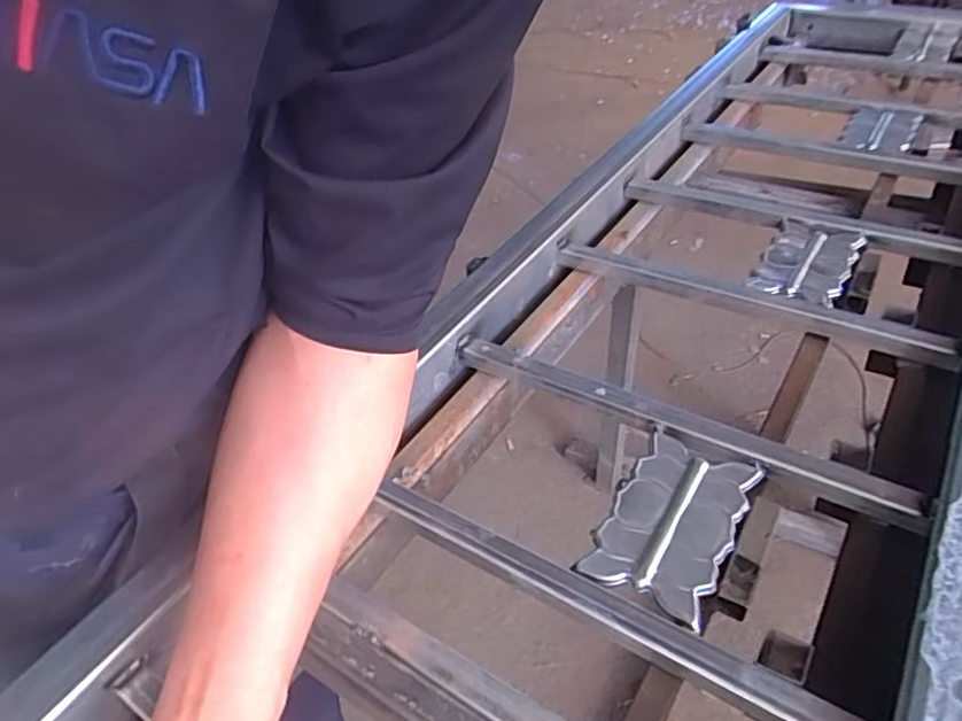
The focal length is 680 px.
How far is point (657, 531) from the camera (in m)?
0.45
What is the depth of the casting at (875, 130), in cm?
83.4
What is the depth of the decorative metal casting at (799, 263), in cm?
65.0
